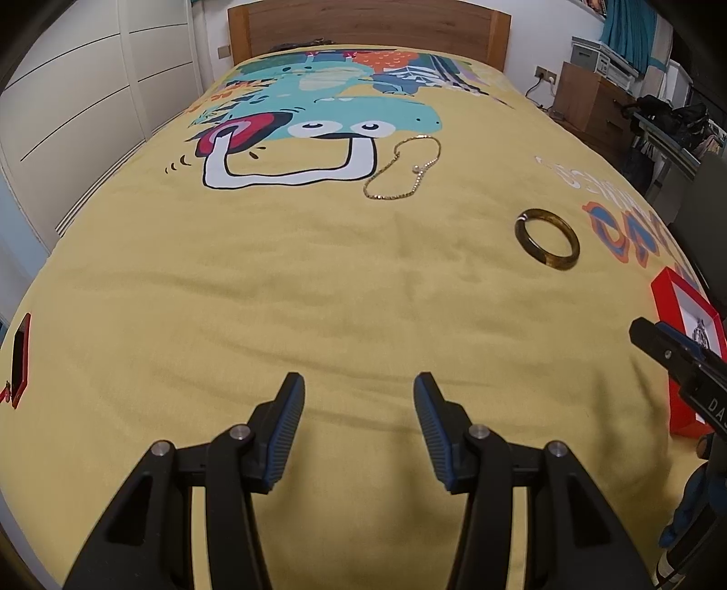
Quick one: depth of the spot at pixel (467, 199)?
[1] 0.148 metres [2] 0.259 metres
2
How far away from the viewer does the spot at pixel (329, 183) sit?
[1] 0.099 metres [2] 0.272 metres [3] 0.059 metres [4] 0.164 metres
2
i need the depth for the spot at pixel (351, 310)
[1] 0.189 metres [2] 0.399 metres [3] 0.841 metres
1
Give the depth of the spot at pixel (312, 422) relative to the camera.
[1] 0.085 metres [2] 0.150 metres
2
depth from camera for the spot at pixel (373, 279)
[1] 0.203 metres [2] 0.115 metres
1
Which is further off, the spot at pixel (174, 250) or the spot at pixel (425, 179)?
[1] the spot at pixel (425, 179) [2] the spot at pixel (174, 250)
1
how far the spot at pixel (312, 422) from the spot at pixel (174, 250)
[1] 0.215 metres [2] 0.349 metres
1
